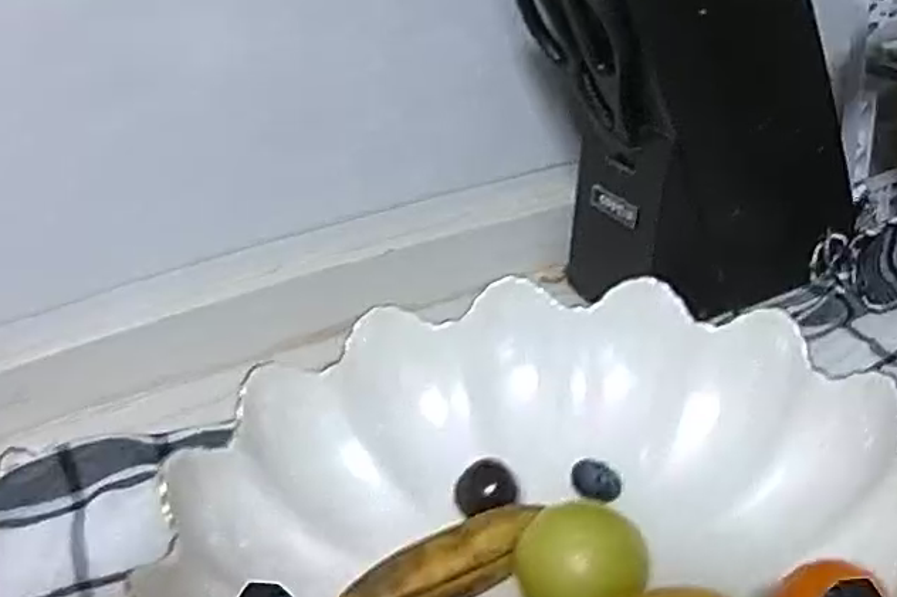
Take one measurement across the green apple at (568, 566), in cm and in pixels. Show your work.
True size ≈ 4.6 cm
Edge pixels: (523, 596), (634, 524)
Apparent size = √((634 − 523)² + (596 − 524)²) = 132 px
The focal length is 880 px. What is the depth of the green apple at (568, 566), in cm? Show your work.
Depth = focal length × true size / apparent size = 880 × 4.6 / 132 = 30.7 cm
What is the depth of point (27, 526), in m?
0.377
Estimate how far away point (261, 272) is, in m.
0.480
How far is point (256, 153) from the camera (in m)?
0.453
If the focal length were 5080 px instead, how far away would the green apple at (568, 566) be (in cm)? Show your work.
Depth = focal length × true size / apparent size = 5080 × 4.6 / 132 = 177.0 cm
